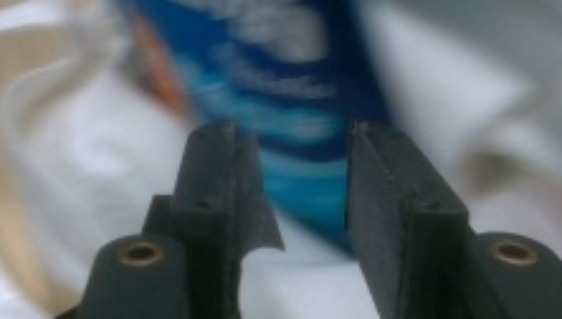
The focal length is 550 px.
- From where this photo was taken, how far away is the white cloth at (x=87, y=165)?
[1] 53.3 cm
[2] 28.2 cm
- [2] 28.2 cm
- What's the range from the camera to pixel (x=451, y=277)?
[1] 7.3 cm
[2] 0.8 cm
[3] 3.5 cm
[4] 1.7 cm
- [1] 7.3 cm
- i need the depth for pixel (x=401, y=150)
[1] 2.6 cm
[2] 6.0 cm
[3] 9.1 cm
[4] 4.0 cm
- [3] 9.1 cm
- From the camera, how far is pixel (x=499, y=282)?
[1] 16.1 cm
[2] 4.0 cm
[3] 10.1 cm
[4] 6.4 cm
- [4] 6.4 cm
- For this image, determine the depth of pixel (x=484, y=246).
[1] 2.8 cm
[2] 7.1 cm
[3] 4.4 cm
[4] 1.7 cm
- [2] 7.1 cm
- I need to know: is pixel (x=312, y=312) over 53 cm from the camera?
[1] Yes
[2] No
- [2] No
